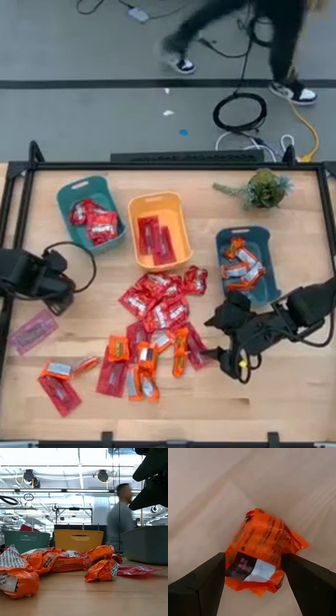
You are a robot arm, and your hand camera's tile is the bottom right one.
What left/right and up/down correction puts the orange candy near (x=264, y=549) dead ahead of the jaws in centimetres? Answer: 0.5 to the right / 1.2 up
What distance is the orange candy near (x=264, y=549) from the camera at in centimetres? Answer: 9.8
